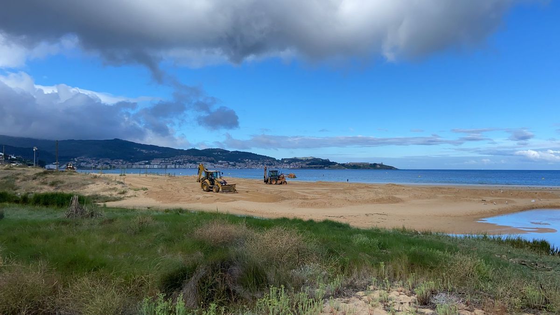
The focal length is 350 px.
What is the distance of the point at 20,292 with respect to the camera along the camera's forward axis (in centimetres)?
525

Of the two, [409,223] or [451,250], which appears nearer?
[451,250]

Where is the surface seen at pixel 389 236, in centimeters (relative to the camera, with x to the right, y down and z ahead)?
(433, 311, 1377)

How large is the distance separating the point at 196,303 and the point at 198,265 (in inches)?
40.9

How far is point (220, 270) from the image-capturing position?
677 centimetres

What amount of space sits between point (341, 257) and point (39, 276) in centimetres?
663

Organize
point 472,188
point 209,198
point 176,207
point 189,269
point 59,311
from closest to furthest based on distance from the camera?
point 59,311 → point 189,269 → point 176,207 → point 209,198 → point 472,188

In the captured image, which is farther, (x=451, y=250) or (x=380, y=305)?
(x=451, y=250)

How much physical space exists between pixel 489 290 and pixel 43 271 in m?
7.91

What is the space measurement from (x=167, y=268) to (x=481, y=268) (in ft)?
21.7

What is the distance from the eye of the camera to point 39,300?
17.5ft

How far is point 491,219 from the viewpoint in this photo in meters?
25.6

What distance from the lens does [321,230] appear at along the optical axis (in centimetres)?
1454

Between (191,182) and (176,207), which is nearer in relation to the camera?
(176,207)

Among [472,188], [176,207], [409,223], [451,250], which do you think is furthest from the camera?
[472,188]

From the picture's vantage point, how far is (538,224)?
23.3 meters

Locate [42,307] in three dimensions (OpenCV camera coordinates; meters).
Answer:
(-3.66, 2.31, 5.38)

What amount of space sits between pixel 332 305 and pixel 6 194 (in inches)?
1195

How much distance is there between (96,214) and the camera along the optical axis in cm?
1557

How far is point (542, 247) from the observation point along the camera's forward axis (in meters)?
14.2

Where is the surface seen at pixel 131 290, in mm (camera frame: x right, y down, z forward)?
(-2604, 2322, 6125)

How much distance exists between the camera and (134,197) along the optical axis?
121 feet

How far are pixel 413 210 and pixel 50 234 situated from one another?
26.3 metres
